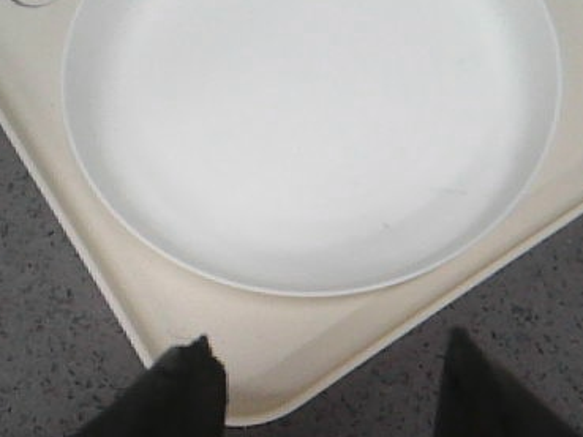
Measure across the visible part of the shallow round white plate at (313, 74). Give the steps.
True size ≈ 18.5 cm
Edge pixels: (63, 88), (560, 88)
Size in pixels = 560 - 63 = 497 px
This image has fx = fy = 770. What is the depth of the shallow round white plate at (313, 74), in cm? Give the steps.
Depth = focal length · true size / size in pixels = 770 · 18.5 / 497 = 28.7 cm
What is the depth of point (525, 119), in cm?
29.7
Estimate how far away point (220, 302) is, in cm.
27.3
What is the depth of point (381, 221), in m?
0.285
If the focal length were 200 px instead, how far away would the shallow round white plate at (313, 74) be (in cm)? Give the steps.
Depth = focal length · true size / size in pixels = 200 · 18.5 / 497 = 7.4 cm
